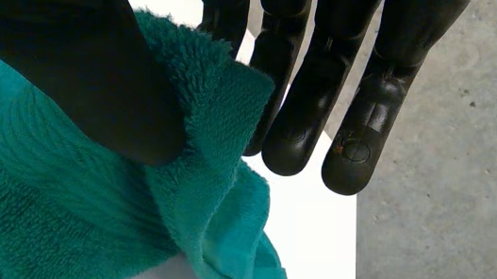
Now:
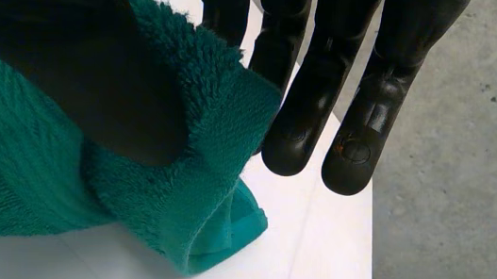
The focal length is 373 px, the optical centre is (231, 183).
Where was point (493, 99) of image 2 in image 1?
[472, 104]
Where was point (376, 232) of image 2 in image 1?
[363, 237]
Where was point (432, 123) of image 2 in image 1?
[414, 128]
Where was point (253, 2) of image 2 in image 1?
hidden
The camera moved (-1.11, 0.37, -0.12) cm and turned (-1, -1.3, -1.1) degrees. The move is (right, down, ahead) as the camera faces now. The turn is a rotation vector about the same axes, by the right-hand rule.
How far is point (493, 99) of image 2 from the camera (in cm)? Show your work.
In image 1: (472, 104)
Lens distortion: small
Without the rotation = (472, 104) rotated by (1, 1.3, 1.1) degrees = (487, 101)
Parallax in x = 487 − 493 = -6 px, too small to triangulate
Estimated depth ≈ 56.1 cm
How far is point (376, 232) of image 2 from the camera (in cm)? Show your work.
In image 1: (363, 237)
Lens distortion: small
Without the rotation = (363, 237) rotated by (1, 1.3, 1.1) degrees = (371, 233)
Parallax in x = 371 − 376 = -5 px, too small to triangulate
Estimated depth ≈ 73.3 cm
